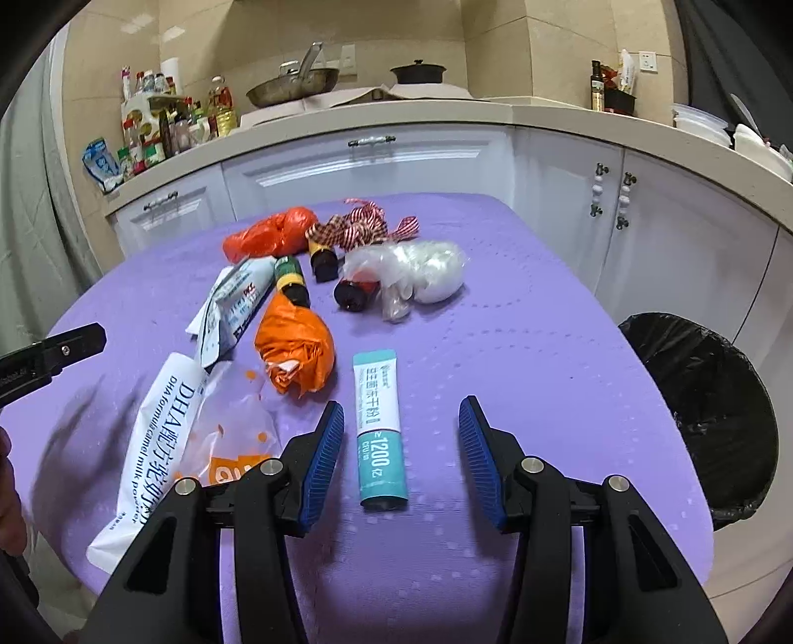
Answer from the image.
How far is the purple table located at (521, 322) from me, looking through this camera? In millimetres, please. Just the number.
182
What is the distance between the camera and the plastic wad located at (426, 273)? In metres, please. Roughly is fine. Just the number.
0.18
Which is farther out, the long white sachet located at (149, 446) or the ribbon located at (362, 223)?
ribbon
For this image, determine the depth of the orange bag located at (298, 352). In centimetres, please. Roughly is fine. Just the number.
13
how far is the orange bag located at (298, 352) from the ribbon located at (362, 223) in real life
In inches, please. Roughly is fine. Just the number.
7
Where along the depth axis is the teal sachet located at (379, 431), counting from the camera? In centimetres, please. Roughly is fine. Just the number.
12
